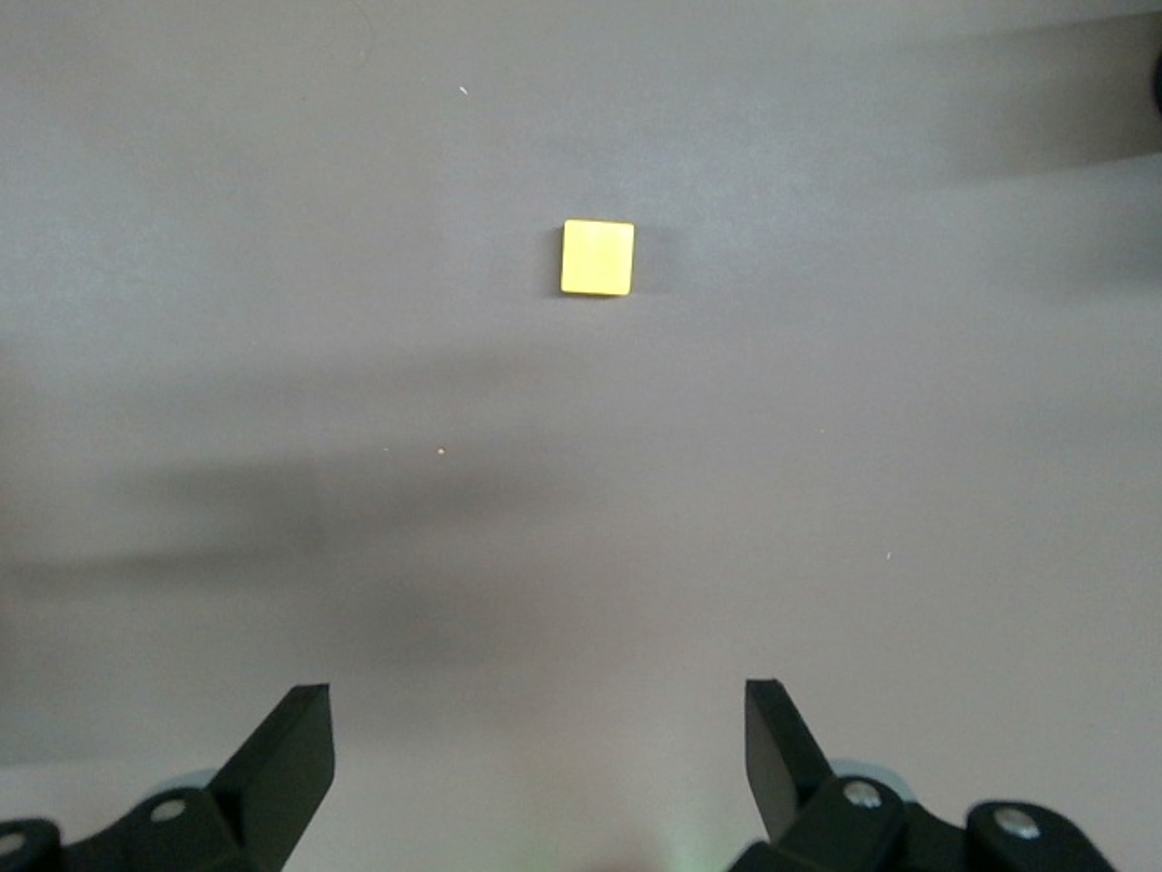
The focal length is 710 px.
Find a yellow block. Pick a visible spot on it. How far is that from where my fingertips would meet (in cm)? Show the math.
Where the fingertips would meet: pixel (539, 694), depth ≈ 16.4 cm
Yellow block: pixel (600, 246), depth ≈ 50.2 cm
Forward = object depth - fingertip depth = 50.2 - 16.4 = 33.8 cm
Right of the fingertips ≈ 2.1 cm
Down from the fingertips ≈ -19.7 cm
Straight-line distance = √(forward² + right² + down²) = √(33.8² + 2.1² + (-19.7)²) = 39.2 cm
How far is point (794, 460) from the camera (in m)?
0.58
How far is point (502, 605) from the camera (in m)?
0.61
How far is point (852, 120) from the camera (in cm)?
52.1
